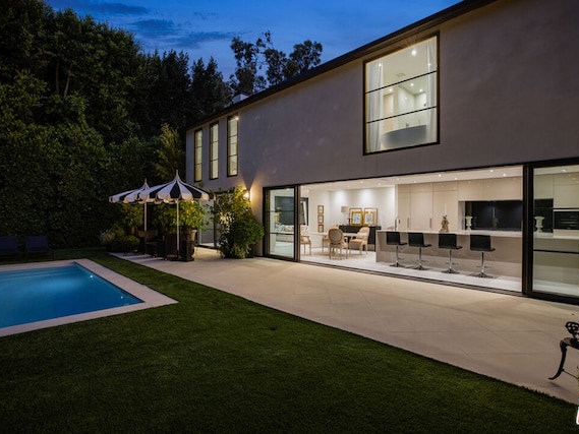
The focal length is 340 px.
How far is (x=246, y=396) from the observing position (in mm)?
2687

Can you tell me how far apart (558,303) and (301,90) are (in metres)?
8.07

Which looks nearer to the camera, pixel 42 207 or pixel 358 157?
pixel 358 157

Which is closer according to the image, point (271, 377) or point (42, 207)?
point (271, 377)

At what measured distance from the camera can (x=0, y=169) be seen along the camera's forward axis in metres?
11.7

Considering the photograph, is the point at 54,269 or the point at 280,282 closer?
the point at 280,282

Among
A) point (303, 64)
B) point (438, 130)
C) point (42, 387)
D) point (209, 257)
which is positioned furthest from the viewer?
point (303, 64)

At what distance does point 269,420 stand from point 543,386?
7.61ft

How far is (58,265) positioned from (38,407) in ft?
28.3

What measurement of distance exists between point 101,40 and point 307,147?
1274cm

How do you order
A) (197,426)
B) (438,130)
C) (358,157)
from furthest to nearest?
(358,157) > (438,130) > (197,426)

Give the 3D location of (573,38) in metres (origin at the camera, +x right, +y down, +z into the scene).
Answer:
(4.43, -2.79, 5.13)

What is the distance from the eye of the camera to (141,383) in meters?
2.92

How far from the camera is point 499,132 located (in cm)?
593

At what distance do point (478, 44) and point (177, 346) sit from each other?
23.3 feet

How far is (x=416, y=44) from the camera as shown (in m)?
7.19

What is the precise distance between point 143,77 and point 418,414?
2148 cm

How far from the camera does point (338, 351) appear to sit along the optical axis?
356cm

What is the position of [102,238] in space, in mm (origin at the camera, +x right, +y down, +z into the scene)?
(-7327, 835, 13505)

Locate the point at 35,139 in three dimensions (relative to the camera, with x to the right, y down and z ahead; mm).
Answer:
(-9050, -2760, 12349)

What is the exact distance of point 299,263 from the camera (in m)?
10.1

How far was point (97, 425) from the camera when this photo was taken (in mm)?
2353

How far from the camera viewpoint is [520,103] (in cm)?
567
